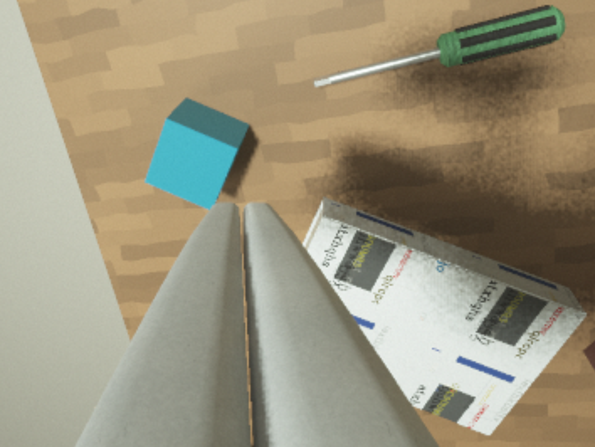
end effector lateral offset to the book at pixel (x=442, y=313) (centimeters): right 13.7
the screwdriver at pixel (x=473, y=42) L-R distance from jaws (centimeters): right 12.9
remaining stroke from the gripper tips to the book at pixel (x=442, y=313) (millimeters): 157
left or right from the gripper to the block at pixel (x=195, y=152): left
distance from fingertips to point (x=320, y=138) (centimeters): 20.5
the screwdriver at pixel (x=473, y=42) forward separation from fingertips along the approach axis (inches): 6.1
